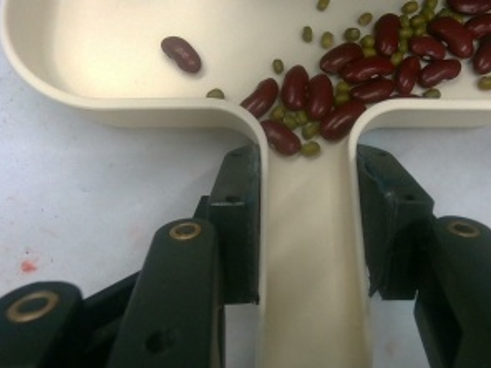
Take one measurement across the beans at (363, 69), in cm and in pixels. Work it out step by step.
Real size ≈ 1.5 cm
Opposite edges: (341, 76), (390, 62)
Apparent size = sqrt((390 - 341)^2 + (76 - 62)^2) = 51 px
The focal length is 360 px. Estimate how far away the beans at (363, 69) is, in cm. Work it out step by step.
Distance = focal length * real size / apparent size = 360 * 1.5 / 51 = 10.6 cm
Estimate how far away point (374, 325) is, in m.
0.11
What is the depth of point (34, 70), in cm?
9.3
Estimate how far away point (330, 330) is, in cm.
9.7
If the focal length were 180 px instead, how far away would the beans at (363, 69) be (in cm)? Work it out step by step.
Distance = focal length * real size / apparent size = 180 * 1.5 / 51 = 5.3 cm
